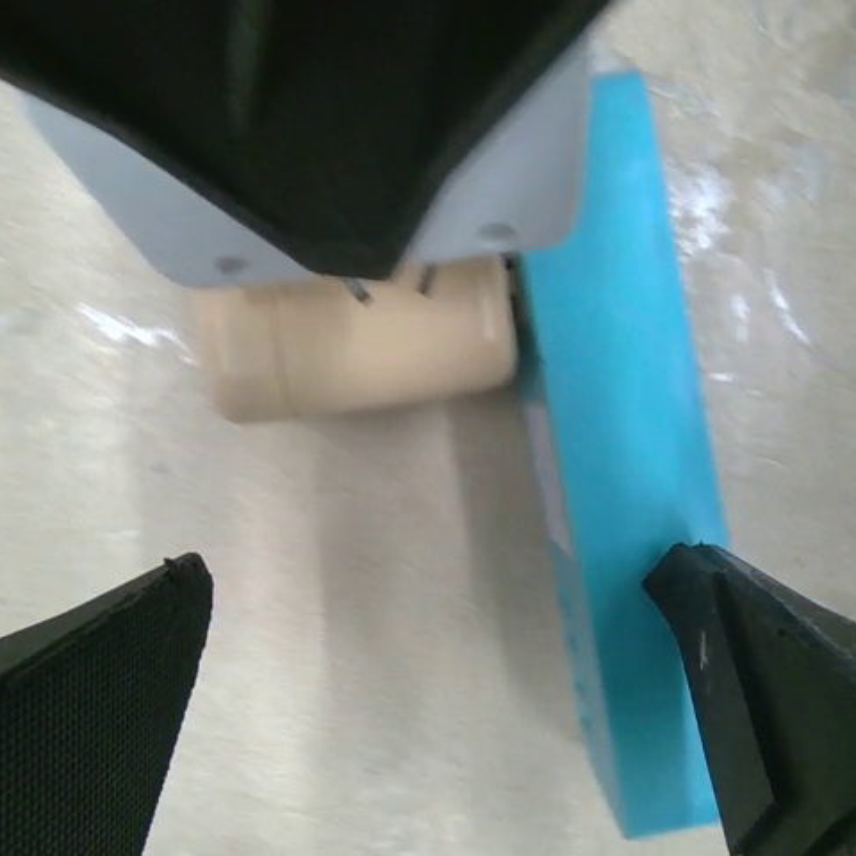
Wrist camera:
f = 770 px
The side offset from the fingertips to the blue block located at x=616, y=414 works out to 3 cm right.
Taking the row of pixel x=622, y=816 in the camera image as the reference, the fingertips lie above it.
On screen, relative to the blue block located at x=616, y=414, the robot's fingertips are lower.
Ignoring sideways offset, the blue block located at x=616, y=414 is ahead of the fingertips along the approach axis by 2 cm.
